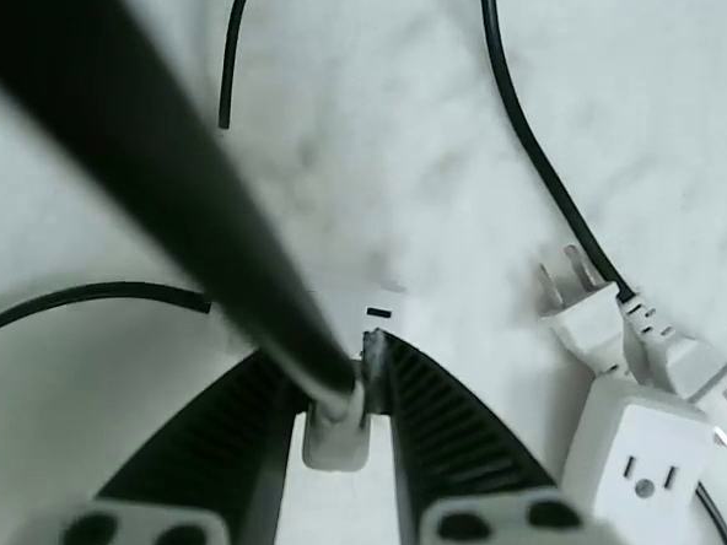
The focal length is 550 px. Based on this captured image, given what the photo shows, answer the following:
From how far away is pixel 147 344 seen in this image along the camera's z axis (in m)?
0.17

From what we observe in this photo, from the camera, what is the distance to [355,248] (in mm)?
177

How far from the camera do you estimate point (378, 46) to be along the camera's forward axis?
185 millimetres

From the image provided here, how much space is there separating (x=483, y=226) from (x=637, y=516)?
96 mm

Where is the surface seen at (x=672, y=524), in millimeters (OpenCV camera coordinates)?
(87, 71, 156)

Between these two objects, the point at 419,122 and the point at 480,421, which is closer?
the point at 480,421

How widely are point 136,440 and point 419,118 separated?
133 mm

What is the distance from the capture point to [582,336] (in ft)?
0.56

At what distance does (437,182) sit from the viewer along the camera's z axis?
18.2cm

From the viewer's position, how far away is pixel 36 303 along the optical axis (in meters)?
0.17

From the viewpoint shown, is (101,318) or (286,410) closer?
(286,410)

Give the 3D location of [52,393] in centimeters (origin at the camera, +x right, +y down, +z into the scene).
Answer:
(-9.2, 3.6, 16.5)

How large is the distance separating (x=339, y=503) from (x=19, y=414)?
0.321 ft

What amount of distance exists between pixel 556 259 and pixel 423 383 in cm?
9.0

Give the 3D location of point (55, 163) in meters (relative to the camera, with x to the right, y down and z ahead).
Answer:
(-0.094, -0.033, 0.172)

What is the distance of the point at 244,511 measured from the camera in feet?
0.27

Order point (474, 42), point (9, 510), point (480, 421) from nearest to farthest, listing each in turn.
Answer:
point (480, 421)
point (9, 510)
point (474, 42)

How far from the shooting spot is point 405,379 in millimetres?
117

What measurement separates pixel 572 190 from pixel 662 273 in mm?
41

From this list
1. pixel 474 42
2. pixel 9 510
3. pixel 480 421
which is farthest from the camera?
pixel 474 42

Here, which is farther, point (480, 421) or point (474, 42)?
point (474, 42)

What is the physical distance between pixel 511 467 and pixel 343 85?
13.5cm

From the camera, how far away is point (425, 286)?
0.584 ft
